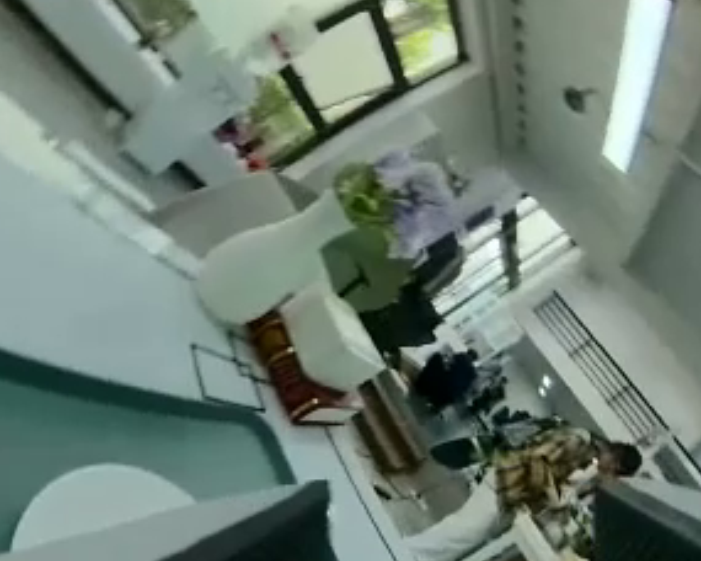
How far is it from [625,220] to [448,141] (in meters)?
1.88

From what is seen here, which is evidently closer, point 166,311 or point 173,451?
point 173,451

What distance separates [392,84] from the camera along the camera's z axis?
3.18m

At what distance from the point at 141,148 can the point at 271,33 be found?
1021 millimetres

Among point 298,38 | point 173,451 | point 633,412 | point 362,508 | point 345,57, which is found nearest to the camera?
point 173,451

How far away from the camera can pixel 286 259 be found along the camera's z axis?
46.6 cm

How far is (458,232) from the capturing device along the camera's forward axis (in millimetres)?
4475

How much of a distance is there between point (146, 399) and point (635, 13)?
2093 mm

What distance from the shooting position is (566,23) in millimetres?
2034

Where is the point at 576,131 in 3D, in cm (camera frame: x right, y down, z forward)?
(186.1, -133.4, 267.1)

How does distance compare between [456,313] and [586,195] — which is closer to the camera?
[586,195]

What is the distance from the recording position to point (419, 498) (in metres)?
2.70

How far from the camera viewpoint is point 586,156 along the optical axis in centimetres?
272.7

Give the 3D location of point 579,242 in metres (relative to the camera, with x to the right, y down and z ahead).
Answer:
(2.158, -0.399, 3.092)

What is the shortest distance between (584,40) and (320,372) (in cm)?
281.7

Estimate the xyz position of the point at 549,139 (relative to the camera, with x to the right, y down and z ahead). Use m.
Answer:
(1.873, -1.439, 3.161)

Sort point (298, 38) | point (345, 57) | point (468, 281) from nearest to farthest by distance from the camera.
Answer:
1. point (298, 38)
2. point (345, 57)
3. point (468, 281)

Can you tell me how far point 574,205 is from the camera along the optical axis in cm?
323.8

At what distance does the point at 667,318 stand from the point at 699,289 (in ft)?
1.73

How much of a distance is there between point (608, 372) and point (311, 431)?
4.96 meters

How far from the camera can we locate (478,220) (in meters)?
4.67

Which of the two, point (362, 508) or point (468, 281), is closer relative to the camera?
point (362, 508)

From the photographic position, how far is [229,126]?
2.62 meters
